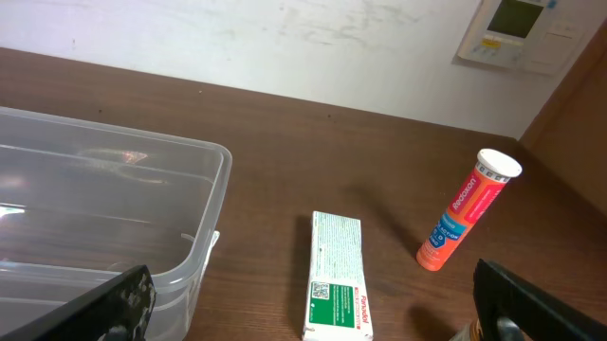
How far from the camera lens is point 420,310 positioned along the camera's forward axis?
0.28m

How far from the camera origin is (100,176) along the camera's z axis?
269 mm

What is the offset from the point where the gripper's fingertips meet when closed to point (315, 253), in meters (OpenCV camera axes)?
(0.013, 0.039, 0.175)

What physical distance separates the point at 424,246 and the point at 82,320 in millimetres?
317

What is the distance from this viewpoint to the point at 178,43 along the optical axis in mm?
539

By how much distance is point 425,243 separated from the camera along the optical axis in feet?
1.06

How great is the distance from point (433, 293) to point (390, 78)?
424mm

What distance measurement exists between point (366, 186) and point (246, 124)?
0.21m

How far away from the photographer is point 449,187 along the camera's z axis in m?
0.47

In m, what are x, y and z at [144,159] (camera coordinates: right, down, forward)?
(-0.130, -0.008, 0.255)

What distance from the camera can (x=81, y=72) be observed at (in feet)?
1.69

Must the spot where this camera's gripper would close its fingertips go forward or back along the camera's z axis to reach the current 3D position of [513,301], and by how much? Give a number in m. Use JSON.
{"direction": "back", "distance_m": 0.023}

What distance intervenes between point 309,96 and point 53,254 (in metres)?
0.47

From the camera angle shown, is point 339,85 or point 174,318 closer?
point 174,318

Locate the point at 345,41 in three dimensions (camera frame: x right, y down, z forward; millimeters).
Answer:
(81, -231, 551)

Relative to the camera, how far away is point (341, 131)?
53.9 centimetres

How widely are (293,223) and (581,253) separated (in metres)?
0.39

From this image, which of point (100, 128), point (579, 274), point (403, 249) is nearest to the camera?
point (100, 128)

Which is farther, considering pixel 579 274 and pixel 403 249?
pixel 579 274

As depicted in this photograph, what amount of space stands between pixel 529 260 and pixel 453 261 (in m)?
0.11

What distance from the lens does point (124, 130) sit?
24.4cm

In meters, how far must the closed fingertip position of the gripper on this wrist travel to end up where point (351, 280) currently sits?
0.17

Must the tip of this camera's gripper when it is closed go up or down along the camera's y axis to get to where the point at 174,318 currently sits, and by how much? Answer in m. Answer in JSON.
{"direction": "down", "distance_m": 0.061}

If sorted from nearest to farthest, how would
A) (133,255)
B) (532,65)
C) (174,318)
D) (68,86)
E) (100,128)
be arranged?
(174,318) → (100,128) → (133,255) → (68,86) → (532,65)

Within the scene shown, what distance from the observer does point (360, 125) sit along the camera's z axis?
1.895ft

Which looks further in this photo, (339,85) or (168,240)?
(339,85)

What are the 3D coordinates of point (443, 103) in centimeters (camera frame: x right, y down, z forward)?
(29.6, -13.7, 63.5)
